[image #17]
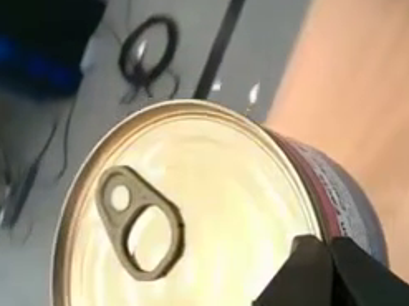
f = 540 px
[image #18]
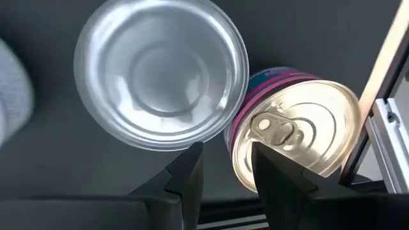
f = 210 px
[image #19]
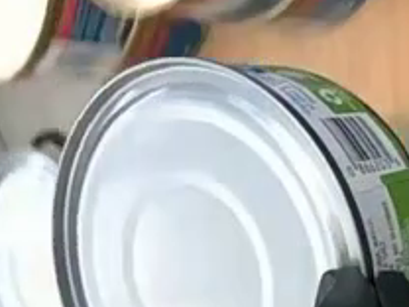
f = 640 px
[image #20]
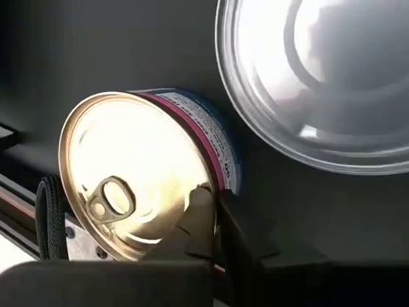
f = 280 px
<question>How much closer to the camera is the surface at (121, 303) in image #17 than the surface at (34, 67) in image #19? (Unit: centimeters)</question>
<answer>13.2 cm</answer>
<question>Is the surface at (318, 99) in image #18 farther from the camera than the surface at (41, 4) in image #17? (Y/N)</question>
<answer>N</answer>
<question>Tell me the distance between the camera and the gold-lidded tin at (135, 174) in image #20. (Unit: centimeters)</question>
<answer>12.1 cm</answer>
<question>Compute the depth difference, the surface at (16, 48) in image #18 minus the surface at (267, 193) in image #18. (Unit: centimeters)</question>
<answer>2.8 cm</answer>
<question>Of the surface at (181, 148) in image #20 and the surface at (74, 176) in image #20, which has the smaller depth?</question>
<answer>The surface at (181, 148) in image #20</answer>
